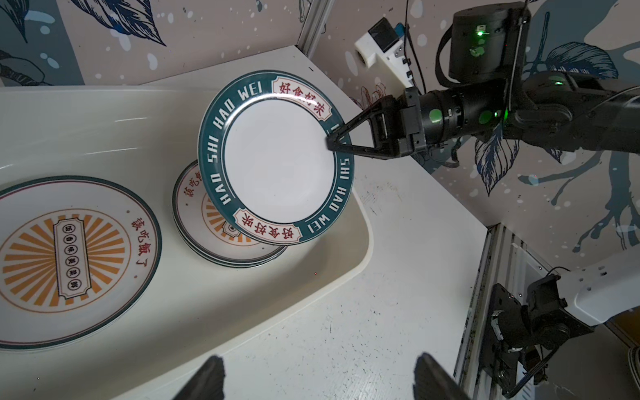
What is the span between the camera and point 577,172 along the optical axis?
608mm

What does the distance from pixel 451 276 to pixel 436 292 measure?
0.07 m

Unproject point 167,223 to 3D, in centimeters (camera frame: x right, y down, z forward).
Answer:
(-20.8, 3.0, 37.5)

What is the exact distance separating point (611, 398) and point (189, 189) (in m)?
0.91

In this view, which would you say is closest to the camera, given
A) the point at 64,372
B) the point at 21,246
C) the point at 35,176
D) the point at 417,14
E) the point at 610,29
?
the point at 64,372

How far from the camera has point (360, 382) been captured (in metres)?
0.38

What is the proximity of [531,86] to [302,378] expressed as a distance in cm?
42.0

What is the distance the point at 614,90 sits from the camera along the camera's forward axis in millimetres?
275

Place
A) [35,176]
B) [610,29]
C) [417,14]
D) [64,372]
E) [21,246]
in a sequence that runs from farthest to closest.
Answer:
[417,14] > [610,29] > [35,176] > [21,246] > [64,372]

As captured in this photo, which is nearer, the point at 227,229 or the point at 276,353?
the point at 276,353

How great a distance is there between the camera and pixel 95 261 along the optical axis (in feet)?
1.00

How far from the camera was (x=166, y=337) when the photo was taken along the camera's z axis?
1.013 ft

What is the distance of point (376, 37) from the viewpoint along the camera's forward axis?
32.2 centimetres

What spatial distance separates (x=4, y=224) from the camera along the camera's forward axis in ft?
0.93

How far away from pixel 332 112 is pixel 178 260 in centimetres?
26.5

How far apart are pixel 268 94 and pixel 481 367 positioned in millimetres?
537

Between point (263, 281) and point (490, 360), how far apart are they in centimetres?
42.4

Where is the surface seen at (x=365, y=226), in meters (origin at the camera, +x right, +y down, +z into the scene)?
(0.067, 0.037, 0.410)

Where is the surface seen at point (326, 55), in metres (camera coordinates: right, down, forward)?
(0.018, -0.391, 0.815)

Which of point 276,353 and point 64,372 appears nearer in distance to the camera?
point 64,372

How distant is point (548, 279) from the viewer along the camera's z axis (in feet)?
1.53

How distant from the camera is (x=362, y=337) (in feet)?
1.36

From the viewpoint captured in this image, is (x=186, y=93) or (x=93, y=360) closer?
(x=93, y=360)
